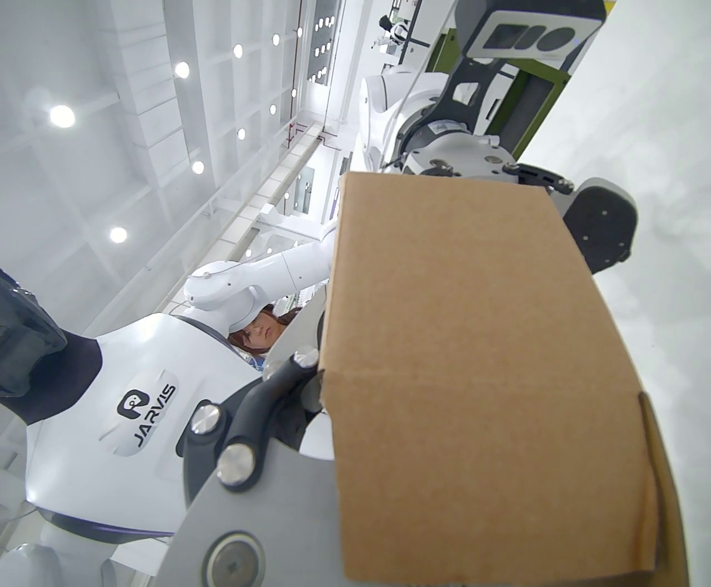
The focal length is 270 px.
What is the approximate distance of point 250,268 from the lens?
52.3 centimetres

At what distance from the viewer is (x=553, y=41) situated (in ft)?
0.393

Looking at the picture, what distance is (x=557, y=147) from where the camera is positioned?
14.41 inches

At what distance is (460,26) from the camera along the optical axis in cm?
12.8

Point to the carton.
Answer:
[477,377]

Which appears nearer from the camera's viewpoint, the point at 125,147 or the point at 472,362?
the point at 472,362

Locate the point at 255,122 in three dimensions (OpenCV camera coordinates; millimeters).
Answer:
(-2100, -3688, 6025)

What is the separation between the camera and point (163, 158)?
432.6 cm

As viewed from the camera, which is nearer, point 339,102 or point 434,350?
point 434,350

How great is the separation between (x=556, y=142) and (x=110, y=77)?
525.9 centimetres

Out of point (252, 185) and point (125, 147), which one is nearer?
point (125, 147)

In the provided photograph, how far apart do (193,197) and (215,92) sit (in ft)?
6.495

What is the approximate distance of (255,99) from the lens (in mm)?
5672

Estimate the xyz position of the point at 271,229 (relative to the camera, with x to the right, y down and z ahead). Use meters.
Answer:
(-1.734, -1.194, 6.140)

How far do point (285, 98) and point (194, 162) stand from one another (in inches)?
123.79

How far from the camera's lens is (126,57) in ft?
10.797

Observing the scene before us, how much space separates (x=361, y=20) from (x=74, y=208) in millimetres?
6297

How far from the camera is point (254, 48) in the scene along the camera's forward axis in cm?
508.8
